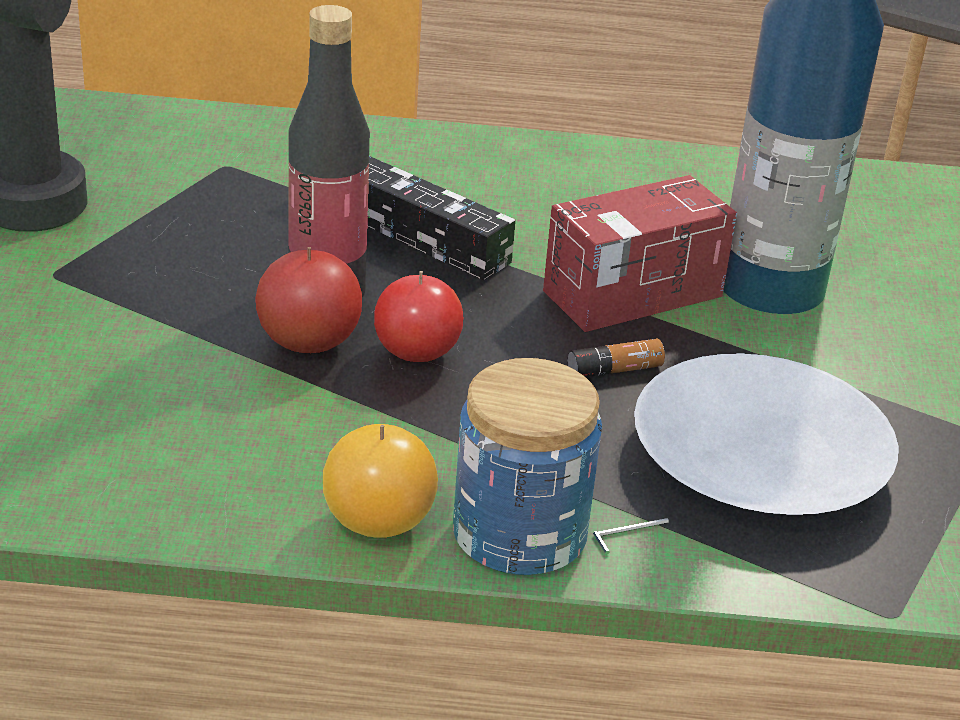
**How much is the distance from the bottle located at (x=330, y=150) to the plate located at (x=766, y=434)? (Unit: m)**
0.37

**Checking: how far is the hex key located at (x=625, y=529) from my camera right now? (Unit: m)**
1.08

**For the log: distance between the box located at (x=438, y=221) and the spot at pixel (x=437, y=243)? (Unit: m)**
0.02

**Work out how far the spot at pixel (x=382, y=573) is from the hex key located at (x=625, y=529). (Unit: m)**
0.16

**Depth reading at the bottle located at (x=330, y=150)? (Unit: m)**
1.20

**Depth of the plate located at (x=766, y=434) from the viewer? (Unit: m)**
1.17

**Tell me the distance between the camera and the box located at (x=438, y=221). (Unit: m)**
1.33

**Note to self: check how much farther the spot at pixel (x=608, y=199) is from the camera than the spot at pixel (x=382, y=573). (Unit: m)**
0.25

